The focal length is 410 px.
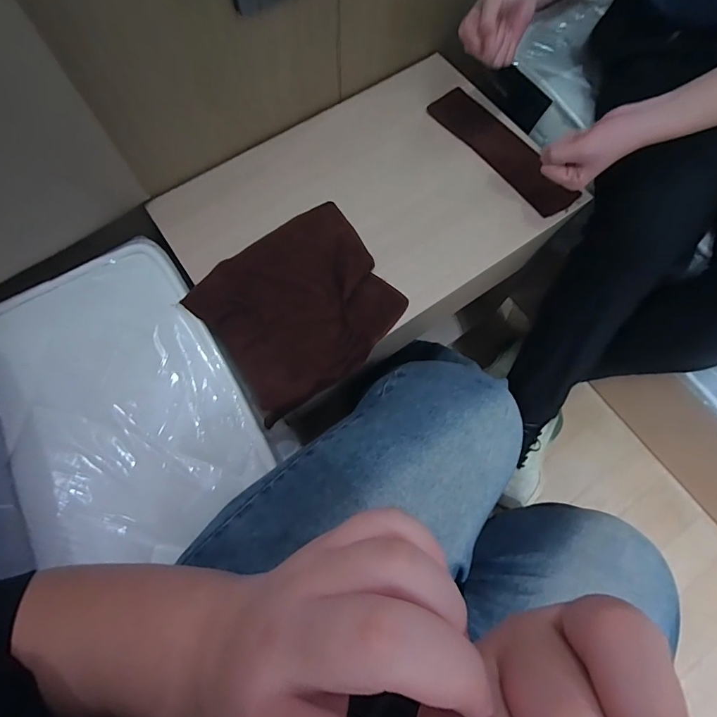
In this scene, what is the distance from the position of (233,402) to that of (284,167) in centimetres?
40.2

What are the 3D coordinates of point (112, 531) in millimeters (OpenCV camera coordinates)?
(-312, 219, 510)

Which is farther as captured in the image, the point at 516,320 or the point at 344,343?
the point at 516,320

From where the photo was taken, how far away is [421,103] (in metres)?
0.708

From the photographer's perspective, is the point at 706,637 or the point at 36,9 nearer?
the point at 36,9

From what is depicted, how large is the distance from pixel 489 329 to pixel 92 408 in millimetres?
938

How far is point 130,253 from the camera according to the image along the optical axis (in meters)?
0.597

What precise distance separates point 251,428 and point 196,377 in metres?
0.103

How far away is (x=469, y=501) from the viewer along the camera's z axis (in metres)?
0.422

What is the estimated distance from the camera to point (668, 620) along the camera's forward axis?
456mm

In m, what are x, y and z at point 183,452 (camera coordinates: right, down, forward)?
(-0.234, 0.125, 0.538)

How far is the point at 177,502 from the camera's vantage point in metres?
0.524

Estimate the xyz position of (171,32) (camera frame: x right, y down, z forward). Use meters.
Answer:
(-0.228, -0.396, 0.482)

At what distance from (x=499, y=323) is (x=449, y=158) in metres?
0.576

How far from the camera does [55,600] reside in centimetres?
25.9

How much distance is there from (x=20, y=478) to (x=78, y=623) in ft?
1.247

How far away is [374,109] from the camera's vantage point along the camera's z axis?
0.703 meters

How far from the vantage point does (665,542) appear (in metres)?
1.011

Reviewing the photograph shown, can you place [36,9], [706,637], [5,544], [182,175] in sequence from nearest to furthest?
[36,9] < [5,544] < [182,175] < [706,637]

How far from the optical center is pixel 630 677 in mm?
114

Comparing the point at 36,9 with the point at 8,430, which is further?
the point at 8,430

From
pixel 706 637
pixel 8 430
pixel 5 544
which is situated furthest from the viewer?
pixel 706 637

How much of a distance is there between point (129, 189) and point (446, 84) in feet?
1.943
